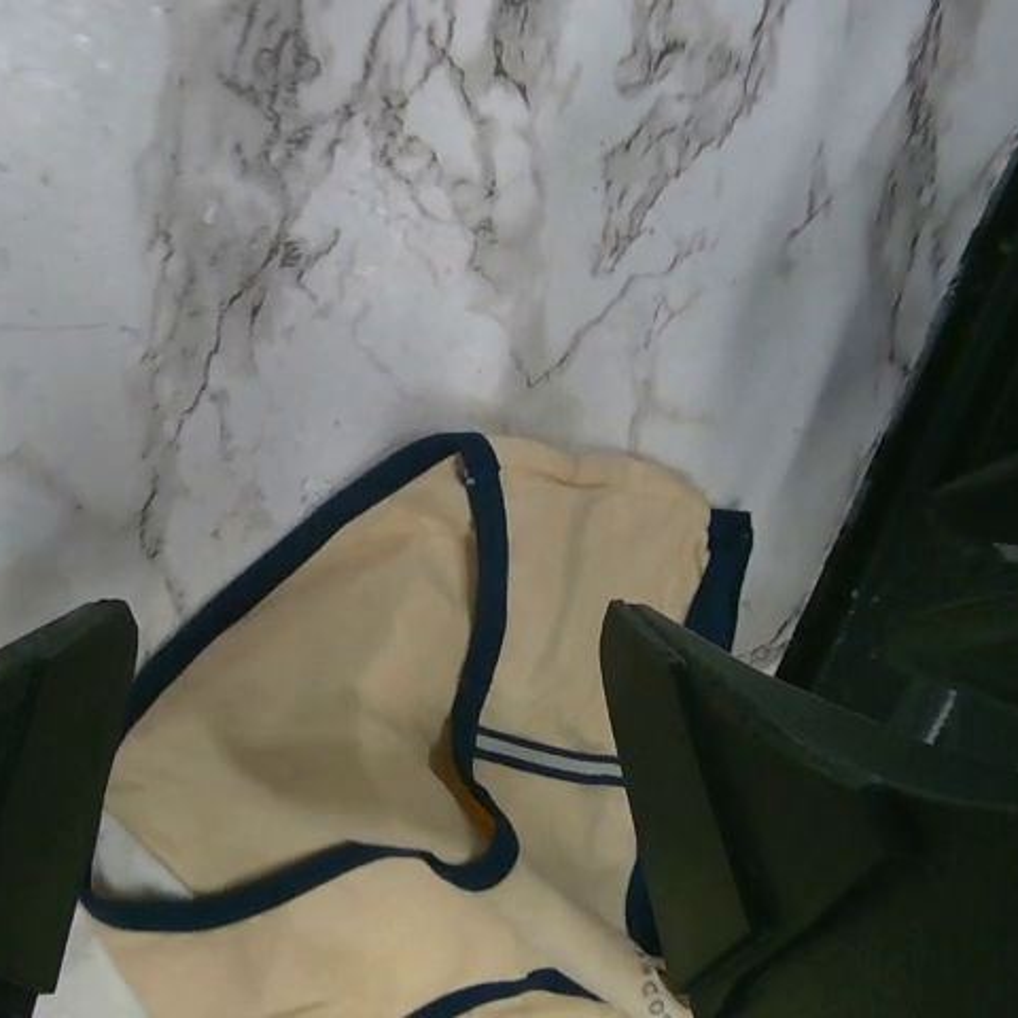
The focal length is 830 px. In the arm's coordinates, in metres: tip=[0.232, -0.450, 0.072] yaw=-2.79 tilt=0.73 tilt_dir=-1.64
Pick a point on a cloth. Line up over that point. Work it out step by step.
Cloth: at (370, 768)
Where the gripper would land: (301, 554)
Offset right in the image ≈ 0.017 m
Offset up in the image ≈ -0.058 m
Image right, in the arm's axes = (cos(yaw), sin(yaw)) = (cos(-2.79), sin(-2.79)) = (-0.939, -0.344)
Image up, in the arm's axes = (-sin(yaw), cos(yaw)) = (0.344, -0.939)
Move = offset right · image right + offset up · image up = 0.017 · (-0.939, -0.344) + (-0.058) · (0.344, -0.939) = (-0.036, 0.049) m
Target = tip + move = (0.232, -0.450) + (-0.036, 0.049) = (0.196, -0.401) m
Distance to move = √((-0.036)² + 0.049²) = 0.061 m
Lined up already (within 0.02 m)? 0.061 ≥ 0.02, so no
